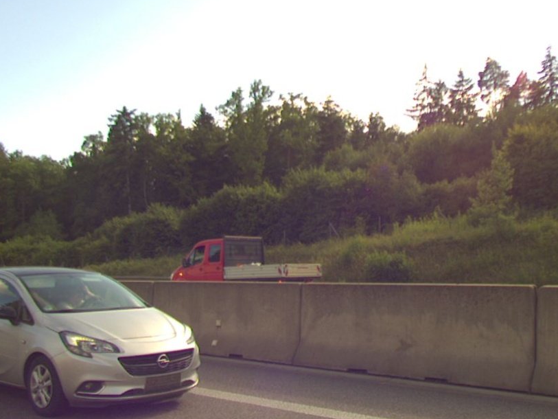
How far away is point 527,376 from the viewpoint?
7.39 metres

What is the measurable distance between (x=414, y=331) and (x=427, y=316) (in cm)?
25

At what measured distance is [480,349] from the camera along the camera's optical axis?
7.90 metres

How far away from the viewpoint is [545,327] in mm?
7416

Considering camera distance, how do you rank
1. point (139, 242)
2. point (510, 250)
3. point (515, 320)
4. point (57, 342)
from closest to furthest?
1. point (57, 342)
2. point (515, 320)
3. point (510, 250)
4. point (139, 242)

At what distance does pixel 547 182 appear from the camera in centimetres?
3820

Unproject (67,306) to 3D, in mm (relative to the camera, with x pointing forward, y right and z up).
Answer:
(8610, -2649, -1180)

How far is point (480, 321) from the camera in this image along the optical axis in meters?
7.93

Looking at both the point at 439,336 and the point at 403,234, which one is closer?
the point at 439,336

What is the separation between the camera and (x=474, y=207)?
38.8 metres

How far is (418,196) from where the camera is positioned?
4498cm

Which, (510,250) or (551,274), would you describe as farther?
(510,250)

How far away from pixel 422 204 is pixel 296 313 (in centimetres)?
3581

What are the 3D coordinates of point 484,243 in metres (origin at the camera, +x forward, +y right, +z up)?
(32.66, 9.91, -1.61)

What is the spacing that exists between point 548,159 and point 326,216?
15.1 meters

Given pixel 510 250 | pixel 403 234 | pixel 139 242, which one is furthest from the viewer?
pixel 139 242

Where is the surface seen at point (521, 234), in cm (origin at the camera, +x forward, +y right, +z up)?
(3199, 1144, -115)

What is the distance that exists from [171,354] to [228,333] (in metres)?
3.73

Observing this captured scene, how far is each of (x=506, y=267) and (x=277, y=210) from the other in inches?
895

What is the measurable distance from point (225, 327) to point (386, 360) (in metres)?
3.13

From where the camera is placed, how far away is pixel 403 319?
869cm

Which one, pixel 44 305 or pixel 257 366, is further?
pixel 257 366

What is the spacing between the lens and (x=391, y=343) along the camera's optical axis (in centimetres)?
874
